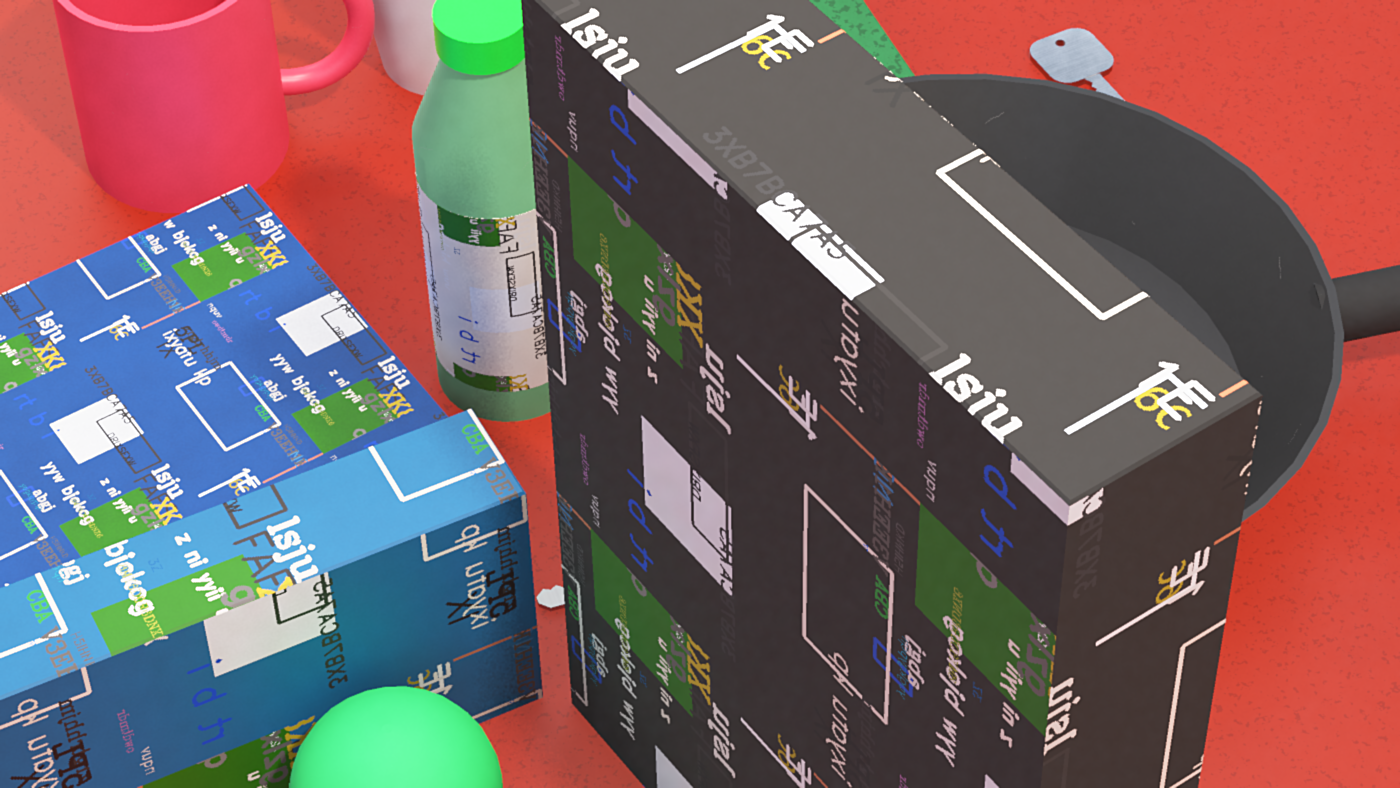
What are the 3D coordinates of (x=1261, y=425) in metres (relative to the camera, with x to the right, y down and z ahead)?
(0.187, 0.010, 1.075)

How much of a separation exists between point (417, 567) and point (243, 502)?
0.054 meters

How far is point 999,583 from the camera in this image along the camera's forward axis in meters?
0.726

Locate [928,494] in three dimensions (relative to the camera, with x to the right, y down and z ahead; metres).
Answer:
(0.052, 0.023, 0.736)

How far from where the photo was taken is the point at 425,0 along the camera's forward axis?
1.167 m

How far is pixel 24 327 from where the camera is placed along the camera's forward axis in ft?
3.607

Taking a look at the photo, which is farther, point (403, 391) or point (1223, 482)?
point (403, 391)

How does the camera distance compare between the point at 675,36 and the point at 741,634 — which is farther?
the point at 741,634

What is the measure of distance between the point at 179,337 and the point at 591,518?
230 mm

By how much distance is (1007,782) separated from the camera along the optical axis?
769mm

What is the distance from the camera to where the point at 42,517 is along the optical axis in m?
1.041

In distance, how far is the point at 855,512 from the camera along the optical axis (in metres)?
0.774

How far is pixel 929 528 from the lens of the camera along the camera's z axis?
0.744 metres

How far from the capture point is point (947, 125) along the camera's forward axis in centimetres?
76.3

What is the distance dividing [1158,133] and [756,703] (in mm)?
336

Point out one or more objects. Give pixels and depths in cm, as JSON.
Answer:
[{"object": "bottle", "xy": [481, 214], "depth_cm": 102.6}]

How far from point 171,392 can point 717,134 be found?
1.208ft

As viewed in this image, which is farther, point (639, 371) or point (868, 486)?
point (639, 371)
